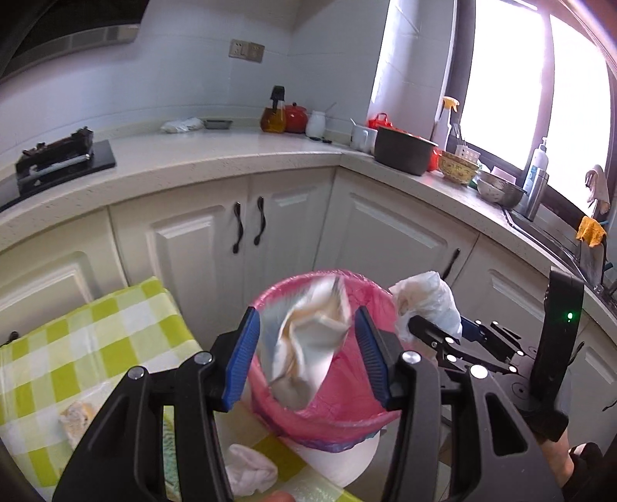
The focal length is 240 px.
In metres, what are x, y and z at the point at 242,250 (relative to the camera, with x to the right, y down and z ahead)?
(-0.161, -0.011, 0.575)

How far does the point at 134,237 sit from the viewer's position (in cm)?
33.9

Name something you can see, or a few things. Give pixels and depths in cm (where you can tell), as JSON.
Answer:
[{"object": "tissue", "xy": [250, 473]}, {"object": "dark pot", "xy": [405, 152], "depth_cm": 54.3}, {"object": "pink-lined bin", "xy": [347, 401], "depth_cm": 30.3}, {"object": "white printed paper bag", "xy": [308, 347]}, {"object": "green check cloth", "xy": [96, 340]}, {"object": "plastic bag", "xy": [428, 301], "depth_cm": 18.8}]

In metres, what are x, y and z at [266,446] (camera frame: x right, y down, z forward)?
(-0.047, 0.217, 0.202)

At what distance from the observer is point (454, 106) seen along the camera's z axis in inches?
30.73

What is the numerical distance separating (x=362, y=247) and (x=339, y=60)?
771 millimetres

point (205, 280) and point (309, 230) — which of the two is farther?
point (309, 230)

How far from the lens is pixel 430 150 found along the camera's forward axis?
1.768ft

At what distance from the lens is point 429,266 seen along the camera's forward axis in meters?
0.58

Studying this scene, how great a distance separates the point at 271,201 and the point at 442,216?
1.396 feet

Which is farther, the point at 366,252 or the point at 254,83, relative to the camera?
the point at 254,83

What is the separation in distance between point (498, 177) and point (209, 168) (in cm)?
90.3

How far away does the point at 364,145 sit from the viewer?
0.70 m

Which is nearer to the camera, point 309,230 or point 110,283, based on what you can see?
point 110,283

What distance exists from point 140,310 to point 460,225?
687mm

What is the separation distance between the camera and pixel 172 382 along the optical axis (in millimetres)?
64

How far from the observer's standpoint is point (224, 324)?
2.147ft

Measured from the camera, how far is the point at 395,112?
914mm
